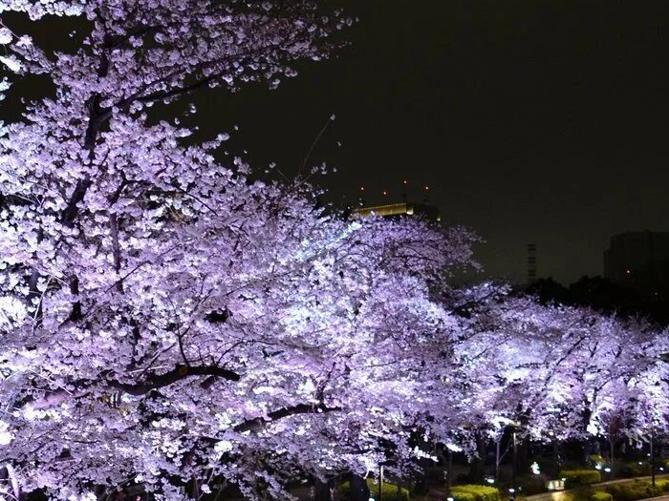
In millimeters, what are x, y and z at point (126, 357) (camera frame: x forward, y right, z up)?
(9334, -2768, -1423)

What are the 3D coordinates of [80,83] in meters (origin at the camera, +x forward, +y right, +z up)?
(9.89, -3.62, 2.39)

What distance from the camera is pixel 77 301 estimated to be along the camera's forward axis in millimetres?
9343

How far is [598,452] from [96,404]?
3802cm

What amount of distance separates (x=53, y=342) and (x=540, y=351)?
26.6m

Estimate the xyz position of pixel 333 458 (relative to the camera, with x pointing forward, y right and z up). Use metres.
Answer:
(15.62, -0.05, -4.54)

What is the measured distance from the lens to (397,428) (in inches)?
847

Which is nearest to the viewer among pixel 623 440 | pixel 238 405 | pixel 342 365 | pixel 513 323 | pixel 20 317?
pixel 20 317

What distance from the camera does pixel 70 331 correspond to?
833 cm

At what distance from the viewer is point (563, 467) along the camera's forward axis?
125 feet

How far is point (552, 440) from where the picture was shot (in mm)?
37245

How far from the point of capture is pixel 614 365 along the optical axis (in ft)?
115

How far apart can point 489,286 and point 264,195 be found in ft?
66.9

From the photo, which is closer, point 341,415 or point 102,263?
point 102,263

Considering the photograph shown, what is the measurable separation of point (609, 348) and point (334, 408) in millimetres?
25993

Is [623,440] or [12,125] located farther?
[623,440]

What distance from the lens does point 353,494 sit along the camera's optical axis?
23381mm

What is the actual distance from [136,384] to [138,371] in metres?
0.19

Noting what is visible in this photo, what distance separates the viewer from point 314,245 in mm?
16298

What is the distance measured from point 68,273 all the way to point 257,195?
19.1 feet

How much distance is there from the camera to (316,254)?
53.1 feet

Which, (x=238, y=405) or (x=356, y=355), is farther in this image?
(x=356, y=355)

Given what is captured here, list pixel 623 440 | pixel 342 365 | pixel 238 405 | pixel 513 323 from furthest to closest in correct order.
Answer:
pixel 623 440 > pixel 513 323 > pixel 342 365 > pixel 238 405
